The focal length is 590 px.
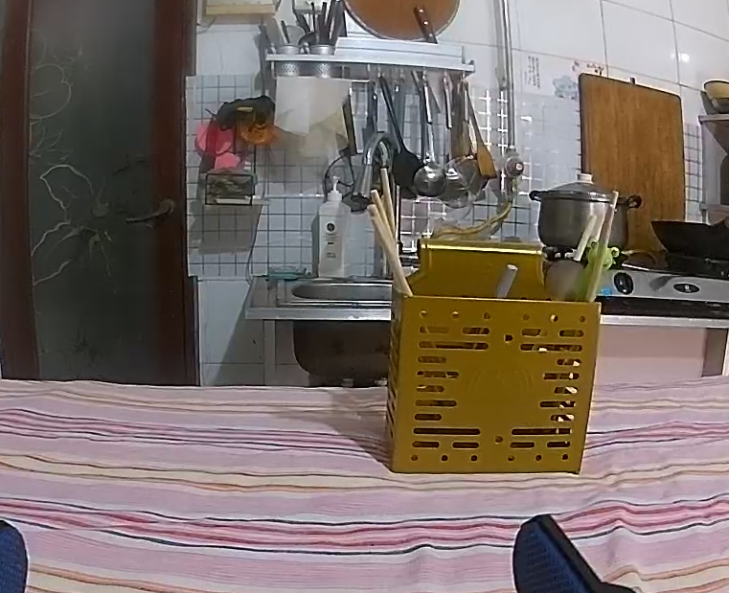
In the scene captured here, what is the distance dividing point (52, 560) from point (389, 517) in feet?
0.65

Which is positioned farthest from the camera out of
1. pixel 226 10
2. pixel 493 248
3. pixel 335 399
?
pixel 226 10

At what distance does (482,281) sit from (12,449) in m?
0.40

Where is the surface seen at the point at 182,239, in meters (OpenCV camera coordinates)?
(-0.523, -0.171, 1.659)

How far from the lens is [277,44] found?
157.0cm

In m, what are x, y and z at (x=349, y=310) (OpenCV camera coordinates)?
(-0.030, 0.028, 1.154)

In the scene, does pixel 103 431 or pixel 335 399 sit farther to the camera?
pixel 335 399

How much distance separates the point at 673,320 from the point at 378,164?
84.7cm

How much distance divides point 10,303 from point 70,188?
414mm

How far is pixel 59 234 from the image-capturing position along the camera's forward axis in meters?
1.62

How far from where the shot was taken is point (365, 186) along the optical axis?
158.6 cm

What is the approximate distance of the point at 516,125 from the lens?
68.52 inches

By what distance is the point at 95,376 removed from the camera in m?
1.69

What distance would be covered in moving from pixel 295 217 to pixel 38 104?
87.6 cm

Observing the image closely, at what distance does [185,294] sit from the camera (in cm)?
168.2

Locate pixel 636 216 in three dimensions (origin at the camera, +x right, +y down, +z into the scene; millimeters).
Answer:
(912, -278, 1819)

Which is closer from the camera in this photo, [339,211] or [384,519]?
[384,519]

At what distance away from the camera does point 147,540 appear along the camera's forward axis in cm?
29.3

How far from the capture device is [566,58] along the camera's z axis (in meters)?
1.76

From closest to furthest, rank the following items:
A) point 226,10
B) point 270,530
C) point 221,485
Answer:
point 270,530 → point 221,485 → point 226,10

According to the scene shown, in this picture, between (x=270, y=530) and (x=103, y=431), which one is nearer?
(x=270, y=530)

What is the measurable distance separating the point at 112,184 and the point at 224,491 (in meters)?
1.49

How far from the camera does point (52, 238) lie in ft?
5.30
